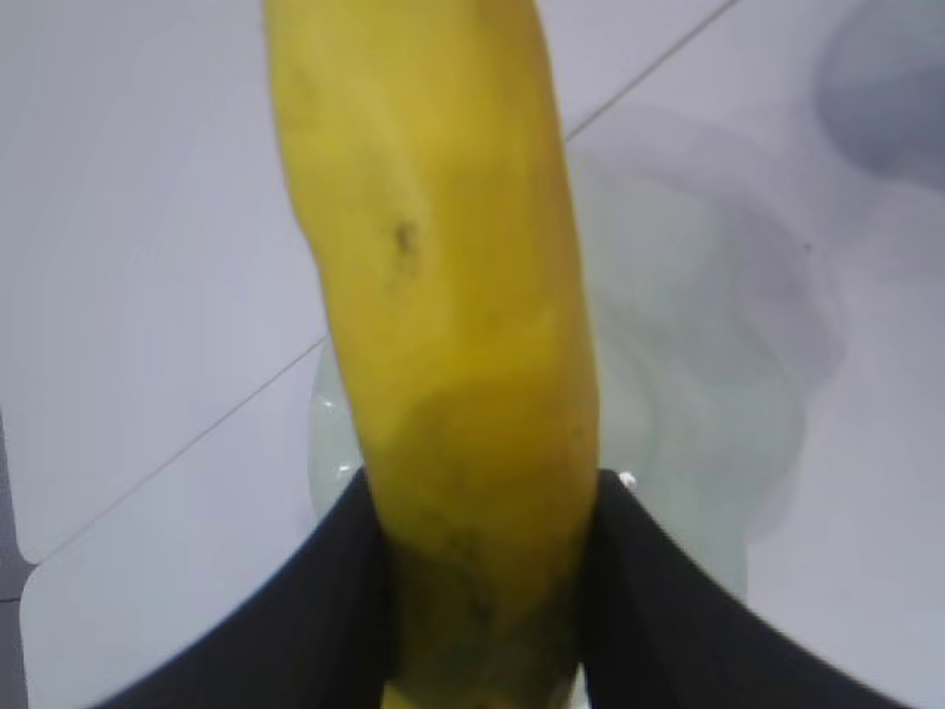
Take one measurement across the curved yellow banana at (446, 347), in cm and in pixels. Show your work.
Physical size ≈ 3.2 cm
Edges: (340, 364), (587, 326)
Size in pixels = √((587 - 340)² + (364 - 326)²) = 250 px
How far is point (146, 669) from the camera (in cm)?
45.0
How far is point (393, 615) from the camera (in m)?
0.10
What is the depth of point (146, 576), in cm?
46.6
